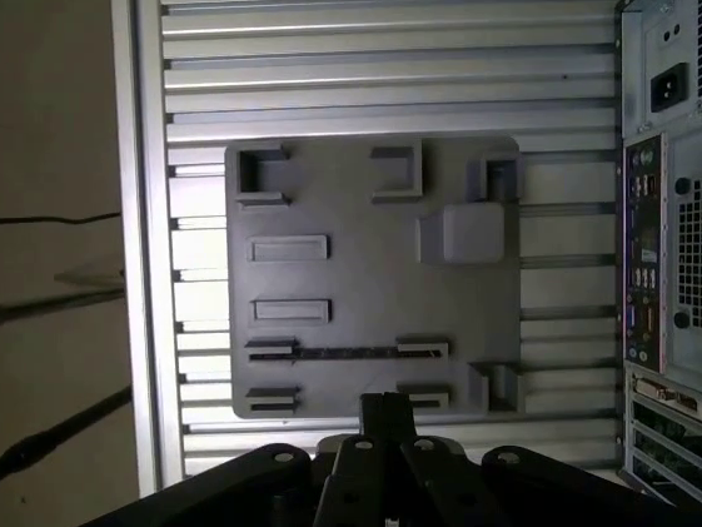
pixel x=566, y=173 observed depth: 37.3 cm
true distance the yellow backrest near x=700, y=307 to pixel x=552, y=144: not in view
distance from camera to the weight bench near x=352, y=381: no weight bench visible
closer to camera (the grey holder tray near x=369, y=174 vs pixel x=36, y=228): the grey holder tray near x=369, y=174
